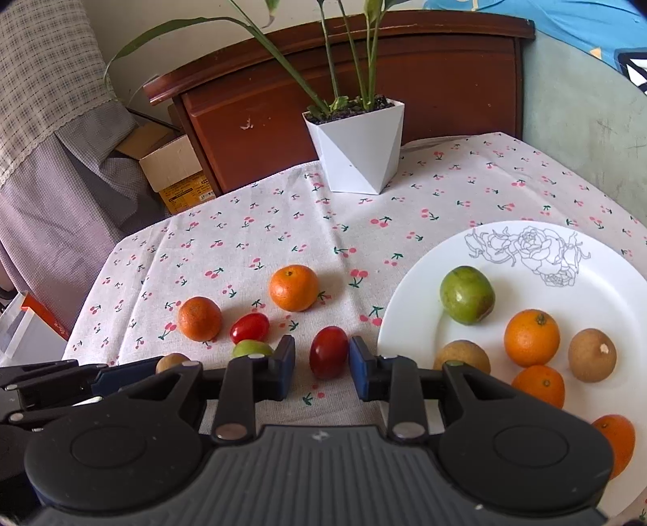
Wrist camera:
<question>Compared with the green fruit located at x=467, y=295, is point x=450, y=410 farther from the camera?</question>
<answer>No</answer>
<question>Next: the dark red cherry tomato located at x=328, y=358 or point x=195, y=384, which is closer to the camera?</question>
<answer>Looks like point x=195, y=384.</answer>
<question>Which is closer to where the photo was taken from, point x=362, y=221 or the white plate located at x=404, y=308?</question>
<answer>Looks like the white plate located at x=404, y=308.</answer>
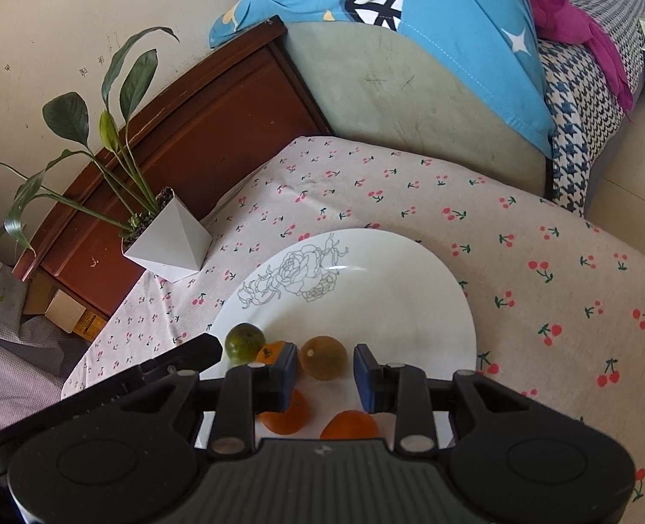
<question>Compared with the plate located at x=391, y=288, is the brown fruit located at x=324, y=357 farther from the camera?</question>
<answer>No</answer>
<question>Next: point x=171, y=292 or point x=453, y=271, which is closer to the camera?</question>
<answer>Looks like point x=453, y=271.</answer>
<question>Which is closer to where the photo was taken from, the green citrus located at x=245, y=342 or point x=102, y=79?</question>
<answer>Looks like the green citrus located at x=245, y=342.</answer>
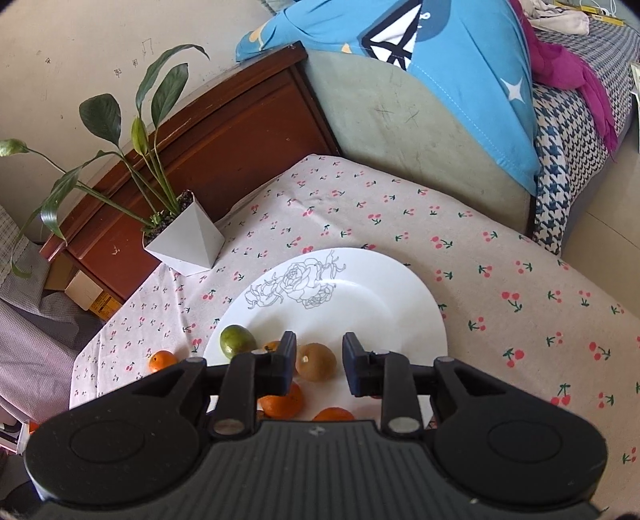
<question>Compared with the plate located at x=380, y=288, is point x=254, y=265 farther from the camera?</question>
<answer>Yes</answer>
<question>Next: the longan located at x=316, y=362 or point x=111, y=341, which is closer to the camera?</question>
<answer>Looks like the longan located at x=316, y=362.</answer>
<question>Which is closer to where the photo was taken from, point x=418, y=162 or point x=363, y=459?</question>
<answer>Looks like point x=363, y=459.</answer>
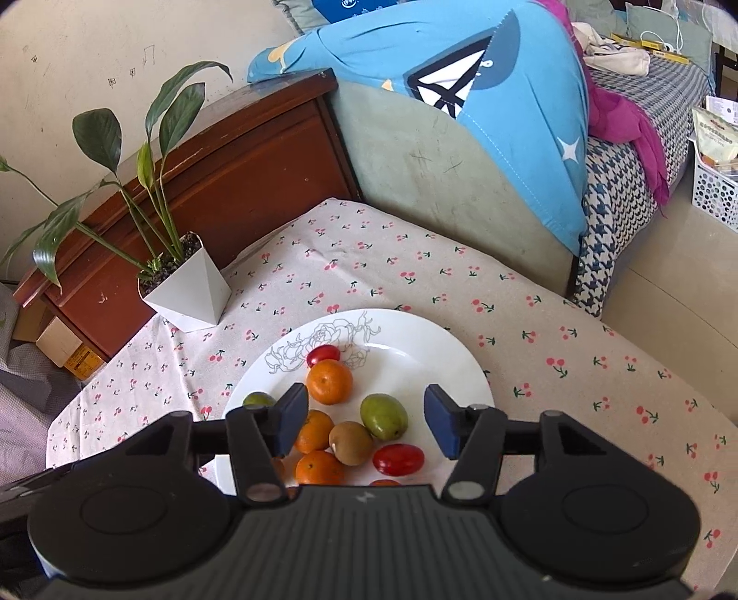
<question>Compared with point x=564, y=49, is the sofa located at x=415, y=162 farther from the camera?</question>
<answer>Yes</answer>
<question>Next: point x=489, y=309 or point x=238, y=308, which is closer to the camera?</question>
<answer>Looks like point x=489, y=309.</answer>
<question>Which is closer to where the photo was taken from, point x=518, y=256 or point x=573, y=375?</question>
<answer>Looks like point x=573, y=375.</answer>
